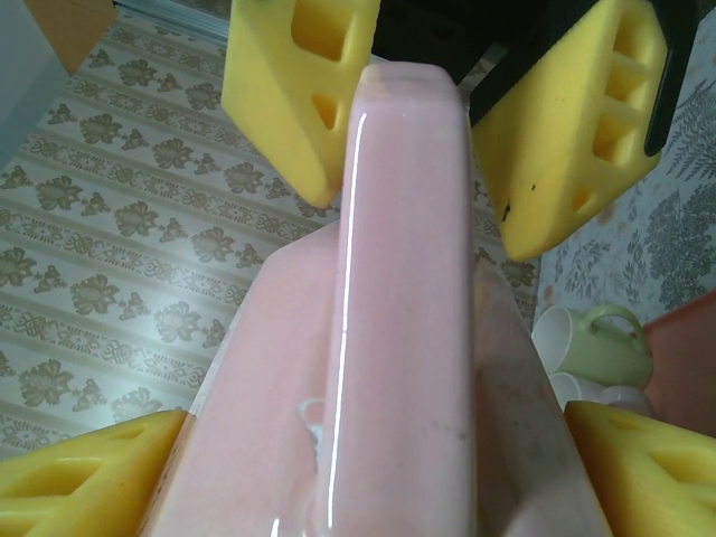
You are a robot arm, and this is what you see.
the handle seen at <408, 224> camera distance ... 0.060 meters
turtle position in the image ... Not in the image
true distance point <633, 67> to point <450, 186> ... 0.067 meters
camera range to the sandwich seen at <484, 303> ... Sandwich not visible
